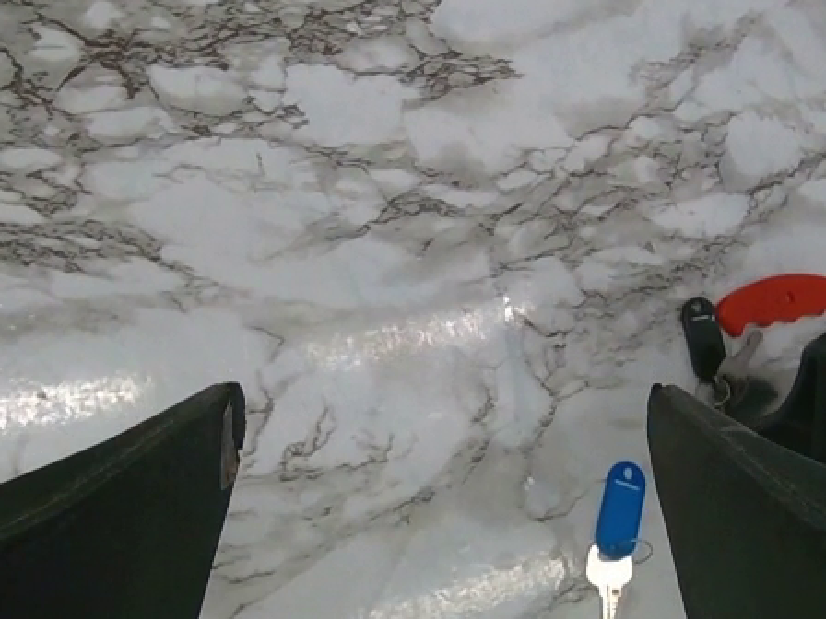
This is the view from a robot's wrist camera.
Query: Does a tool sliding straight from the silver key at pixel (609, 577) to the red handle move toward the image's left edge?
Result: no
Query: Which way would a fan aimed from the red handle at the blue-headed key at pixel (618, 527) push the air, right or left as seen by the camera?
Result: left
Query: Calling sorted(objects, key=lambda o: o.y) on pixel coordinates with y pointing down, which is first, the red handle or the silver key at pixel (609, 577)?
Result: the red handle
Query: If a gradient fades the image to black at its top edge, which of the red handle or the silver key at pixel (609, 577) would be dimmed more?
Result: the red handle
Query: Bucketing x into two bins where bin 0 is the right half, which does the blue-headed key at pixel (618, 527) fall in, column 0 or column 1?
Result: column 0
